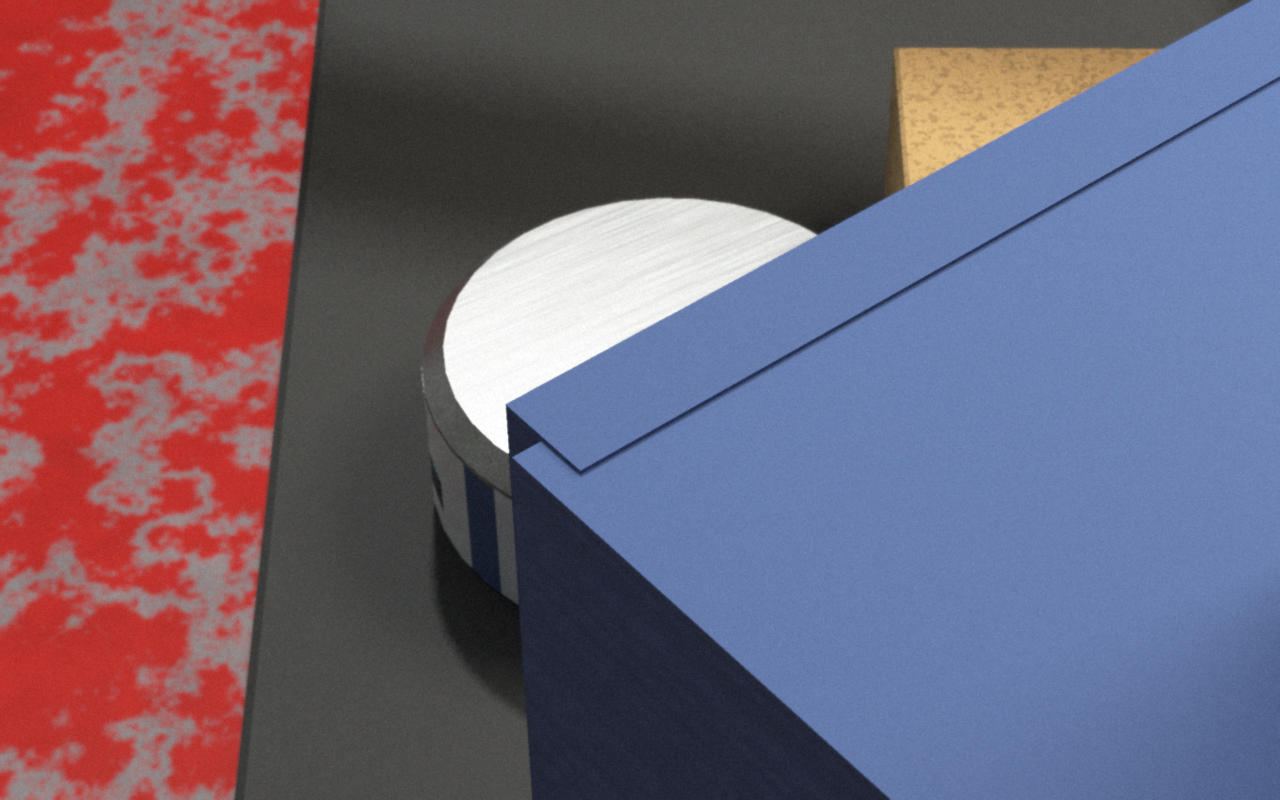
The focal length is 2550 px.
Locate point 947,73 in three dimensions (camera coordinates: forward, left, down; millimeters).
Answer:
(480, -58, -61)

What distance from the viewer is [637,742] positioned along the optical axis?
0.24 metres

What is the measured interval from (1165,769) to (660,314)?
0.24m

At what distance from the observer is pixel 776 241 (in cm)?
45.5

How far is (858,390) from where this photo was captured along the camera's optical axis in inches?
9.50

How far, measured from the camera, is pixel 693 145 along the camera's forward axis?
0.54 meters

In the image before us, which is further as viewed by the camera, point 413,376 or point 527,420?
point 413,376

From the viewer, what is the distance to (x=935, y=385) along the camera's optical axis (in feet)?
0.79

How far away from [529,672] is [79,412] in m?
1.58

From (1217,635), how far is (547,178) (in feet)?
1.06

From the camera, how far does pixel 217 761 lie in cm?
155.4

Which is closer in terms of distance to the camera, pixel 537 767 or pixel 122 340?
pixel 537 767

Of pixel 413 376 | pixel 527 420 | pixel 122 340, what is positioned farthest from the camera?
pixel 122 340

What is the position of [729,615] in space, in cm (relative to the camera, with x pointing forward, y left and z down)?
(22.1, -0.8, 1.9)

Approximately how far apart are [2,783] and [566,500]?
1.39 metres

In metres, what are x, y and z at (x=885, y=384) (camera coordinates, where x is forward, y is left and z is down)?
(0.242, -0.023, -0.001)

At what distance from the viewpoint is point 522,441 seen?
0.789 ft

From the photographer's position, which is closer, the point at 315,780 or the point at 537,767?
the point at 537,767

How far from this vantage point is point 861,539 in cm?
22.7

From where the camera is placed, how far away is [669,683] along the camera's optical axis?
0.23 meters

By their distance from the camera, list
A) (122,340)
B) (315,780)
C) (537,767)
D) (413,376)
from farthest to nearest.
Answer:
(122,340), (413,376), (315,780), (537,767)

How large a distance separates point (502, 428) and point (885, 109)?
0.521ft

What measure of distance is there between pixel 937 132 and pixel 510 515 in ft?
0.37
